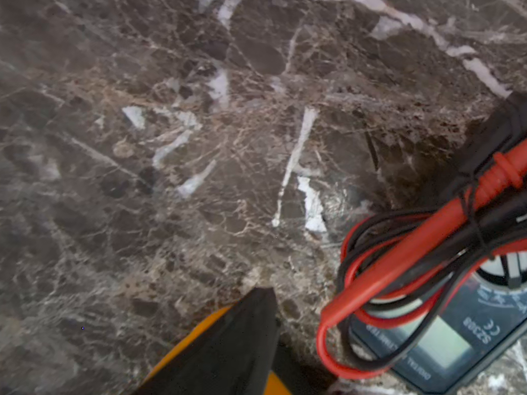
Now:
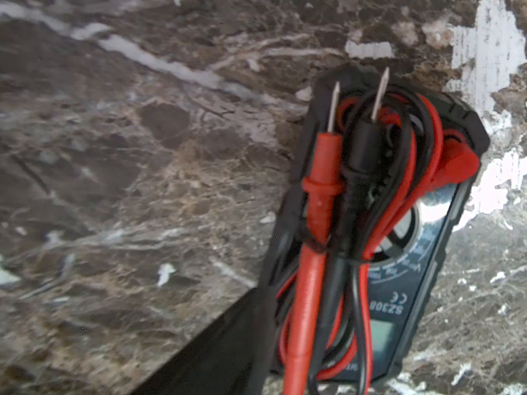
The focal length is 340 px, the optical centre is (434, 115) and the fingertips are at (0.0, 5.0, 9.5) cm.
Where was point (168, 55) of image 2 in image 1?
[507, 84]
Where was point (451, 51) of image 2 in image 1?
out of view
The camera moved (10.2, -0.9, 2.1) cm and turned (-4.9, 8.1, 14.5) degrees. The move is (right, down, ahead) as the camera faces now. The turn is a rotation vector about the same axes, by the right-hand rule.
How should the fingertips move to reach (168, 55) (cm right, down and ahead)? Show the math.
Match in image 1: (507, 84)
Lens distortion: small
Without the rotation = (507, 84) rotated by (4.9, -8.1, -14.5) degrees = (445, 44)
Disparity in x = 445 − 168 = 277 px
Pixels from centre = 445 − 434 = 11 px
Depth = (focal length × move right − pixels from centre × move ahead) / disparity = (340 × 10.2 − 11 × 2.1) / 277 = (3468 − 23.1) / 277 = 3444.9 / 277 = 12.4 cm
Right of the camera = (x − centre x) × depth / focal length = (168 − 434) × 12.4 / 340 = -9.7 cm
Down from the camera = (y − centre y) × depth / focal length = (55 − 115) × 12.4 / 340 = -2.2 cm
From the fingertips = (right, down, depth) − fingertips = (-9.7, -2.2, 12.4) − (0.0, 5.0, 9.5) = (-9.7, -7.2, 2.9) cm
If I closed now, would that point be between the fingertips? no
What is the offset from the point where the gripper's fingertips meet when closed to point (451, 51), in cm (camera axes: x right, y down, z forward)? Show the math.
Match in image 1: out of view, so can't triangulate
Depth by eye ≈ 14.3 cm
Right of the camera ≈ 0.7 cm
Down from the camera ≈ -2.5 cm
From the fingertips = (right, down, depth) − fingertips = (0.7, -2.5, 14.3) − (0.0, 5.0, 9.5) = (0.7, -7.5, 4.8) cm
If I closed now, would that point be between the fingertips? no
